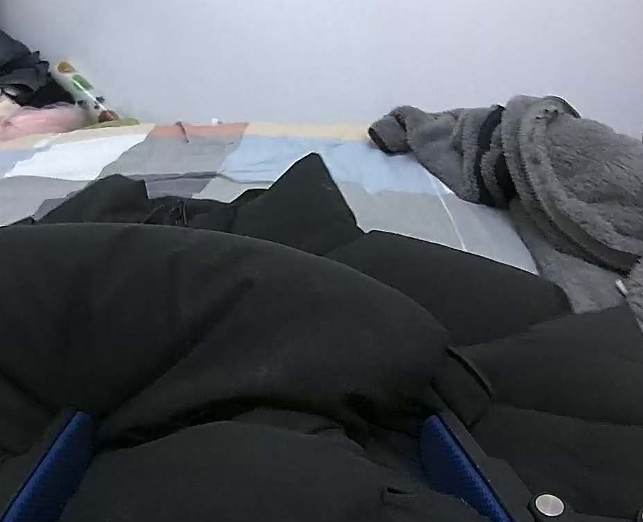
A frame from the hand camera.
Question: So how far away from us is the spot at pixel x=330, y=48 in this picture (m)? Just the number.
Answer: 1.360

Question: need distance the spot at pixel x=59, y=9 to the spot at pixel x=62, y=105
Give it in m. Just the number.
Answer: 0.453

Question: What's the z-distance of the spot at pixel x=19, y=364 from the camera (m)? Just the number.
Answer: 0.096

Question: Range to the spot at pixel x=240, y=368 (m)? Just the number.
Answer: 0.100

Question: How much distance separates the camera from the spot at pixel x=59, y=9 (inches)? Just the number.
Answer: 49.3

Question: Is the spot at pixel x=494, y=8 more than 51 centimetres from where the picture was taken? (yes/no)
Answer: yes

